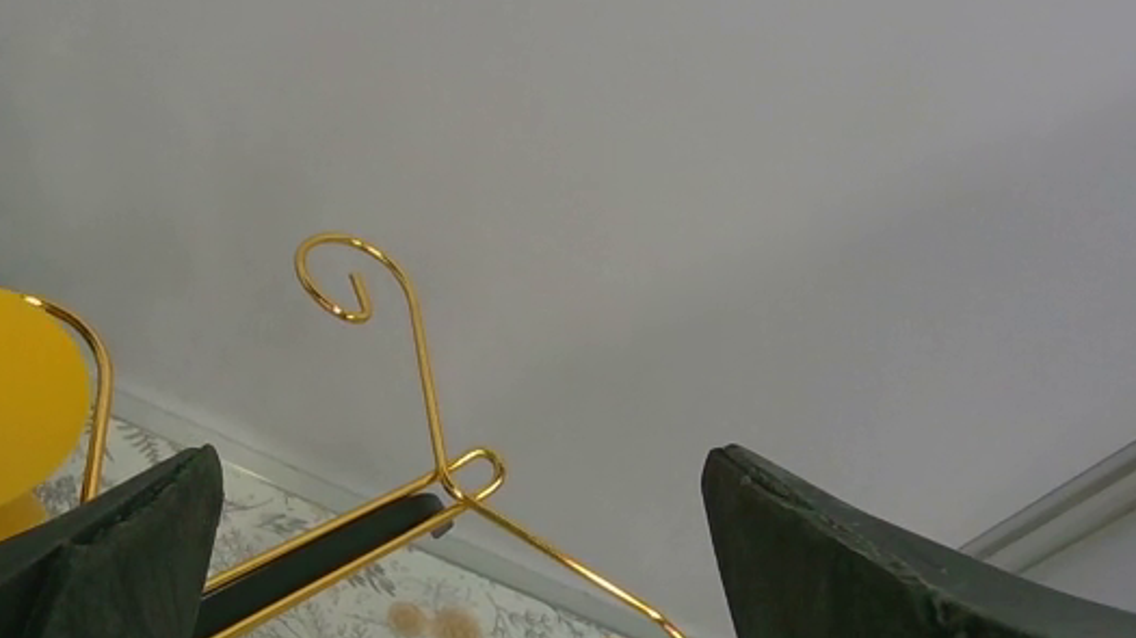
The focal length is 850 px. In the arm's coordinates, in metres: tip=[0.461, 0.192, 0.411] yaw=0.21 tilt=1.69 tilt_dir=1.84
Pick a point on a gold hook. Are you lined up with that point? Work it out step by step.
Gold hook: at (468, 502)
Going straight down, the gripper lands: below the image
Error right in the image ≈ 0.063 m
Error up in the image ≈ 0.101 m
Image right, in the arm's axes = (cos(yaw), sin(yaw)) = (cos(0.21), sin(0.21)) = (0.978, 0.208)
Image up, in the arm's axes = (-sin(yaw), cos(yaw)) = (-0.208, 0.978)
Move = error right × image right + error up × image up = 0.063 × (0.978, 0.208) + 0.101 × (-0.208, 0.978) = (0.041, 0.112) m
Goal = tip + move = (0.461, 0.192) + (0.041, 0.112) = (0.502, 0.304) m
Length of the move = √(0.041² + 0.112²) = 0.119 m
Lined up (within 0.02 m)? 0.119 ≥ 0.02, so no
